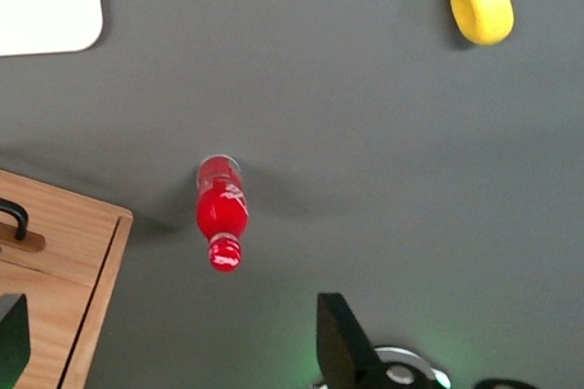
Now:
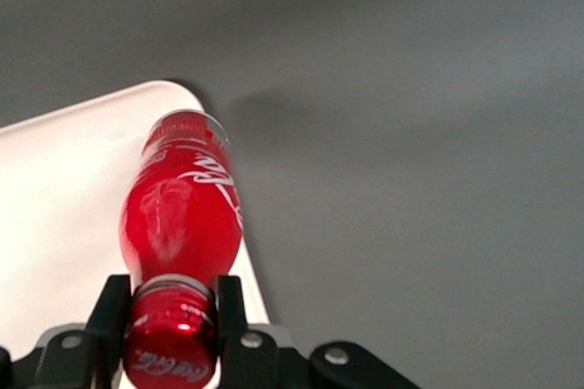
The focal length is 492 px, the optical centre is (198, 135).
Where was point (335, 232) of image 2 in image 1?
out of view
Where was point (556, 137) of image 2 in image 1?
out of view
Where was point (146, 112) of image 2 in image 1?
out of view
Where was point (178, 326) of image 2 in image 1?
moved
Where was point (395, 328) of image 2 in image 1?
[195, 30]
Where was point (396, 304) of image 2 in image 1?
[200, 11]
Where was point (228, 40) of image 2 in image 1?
out of view
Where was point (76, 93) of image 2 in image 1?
out of view
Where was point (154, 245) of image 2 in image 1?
moved
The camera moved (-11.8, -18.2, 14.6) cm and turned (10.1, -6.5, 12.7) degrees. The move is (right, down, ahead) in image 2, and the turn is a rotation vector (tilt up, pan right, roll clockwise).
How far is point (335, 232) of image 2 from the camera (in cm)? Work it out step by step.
Same point in image 1: out of view, so can't triangulate
Depth by eye ≈ 39.1 cm
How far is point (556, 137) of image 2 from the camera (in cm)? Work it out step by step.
Same point in image 1: out of view, so can't triangulate
Depth by eye ≈ 37.1 cm
